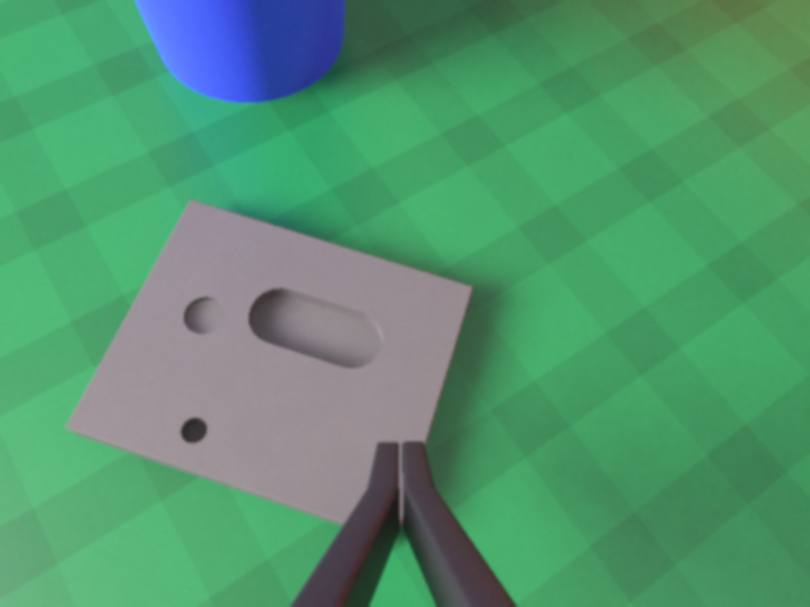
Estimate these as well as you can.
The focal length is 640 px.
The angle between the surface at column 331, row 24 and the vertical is 4°.
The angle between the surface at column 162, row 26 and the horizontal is 86°.
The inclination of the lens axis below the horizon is 66°.
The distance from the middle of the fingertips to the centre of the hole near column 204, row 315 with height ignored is 3 inches.
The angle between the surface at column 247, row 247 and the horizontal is 0°.
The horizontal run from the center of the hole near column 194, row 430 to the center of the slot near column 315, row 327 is 2 inches.
